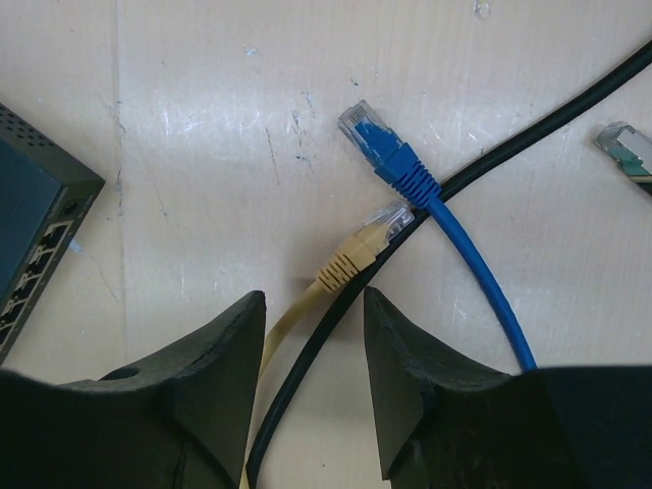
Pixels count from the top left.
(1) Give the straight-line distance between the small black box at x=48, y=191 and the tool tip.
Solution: around 10.6 cm
